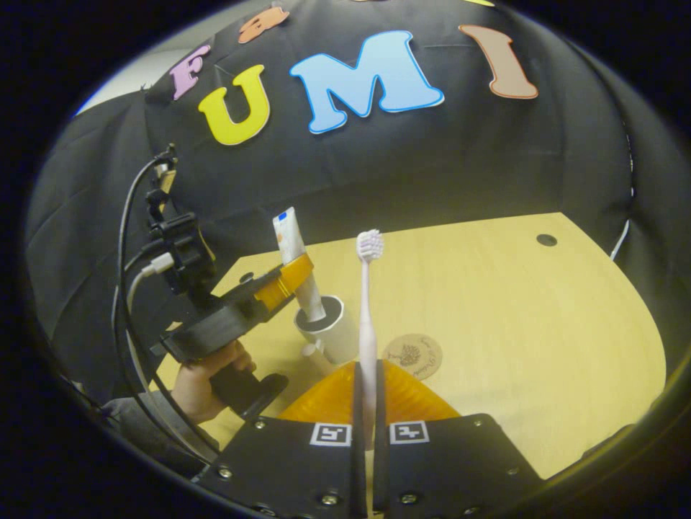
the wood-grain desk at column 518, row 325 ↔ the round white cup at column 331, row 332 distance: 280 mm
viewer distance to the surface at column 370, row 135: 505 mm
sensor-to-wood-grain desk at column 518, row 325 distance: 267 mm
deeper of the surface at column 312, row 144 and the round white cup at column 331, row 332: the surface at column 312, row 144
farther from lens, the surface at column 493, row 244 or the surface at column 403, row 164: the surface at column 403, row 164
